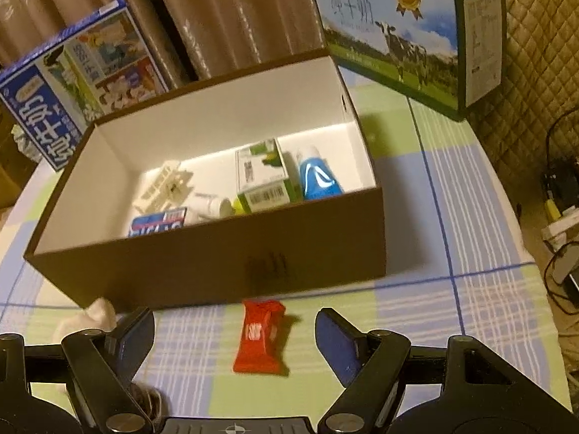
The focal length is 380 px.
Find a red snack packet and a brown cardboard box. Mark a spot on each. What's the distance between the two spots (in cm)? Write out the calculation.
Red snack packet: at (261, 316), depth ~ 32.0 cm
Brown cardboard box: at (315, 243), depth ~ 29.1 cm
Offset in the image plane ~ 7.6 cm
Depth offset = 32.0 - 29.1 = 2.9 cm
Total distance = sqrt(offset in the image plane**2 + depth offset**2) = sqrt(7.6**2 + 2.9**2) = 8.1 cm
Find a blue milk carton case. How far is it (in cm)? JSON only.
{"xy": [95, 69], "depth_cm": 58.2}
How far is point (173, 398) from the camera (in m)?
0.321
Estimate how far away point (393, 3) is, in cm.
37.8
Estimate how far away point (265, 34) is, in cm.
142.2
